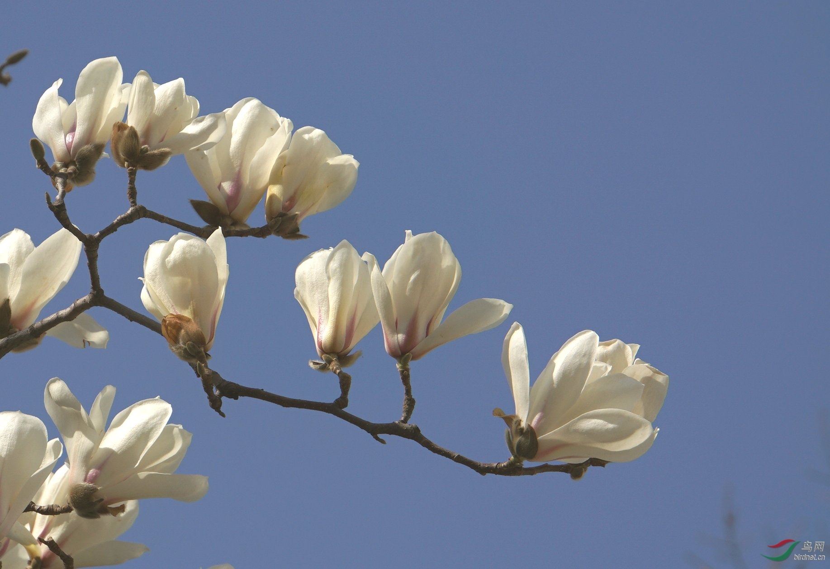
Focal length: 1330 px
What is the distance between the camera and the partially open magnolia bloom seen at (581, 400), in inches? Roughly 26.1 in from the viewpoint.
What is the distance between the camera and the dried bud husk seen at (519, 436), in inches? Roughly 26.3 in from the viewpoint.
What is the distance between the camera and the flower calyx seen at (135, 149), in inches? Roughly 29.3 in from the viewpoint.
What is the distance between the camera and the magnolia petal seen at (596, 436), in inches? Roughly 25.6 in from the viewpoint.
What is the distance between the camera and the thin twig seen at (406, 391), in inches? Roughly 27.6 in from the viewpoint.
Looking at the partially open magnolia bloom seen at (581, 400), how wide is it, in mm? 82 mm
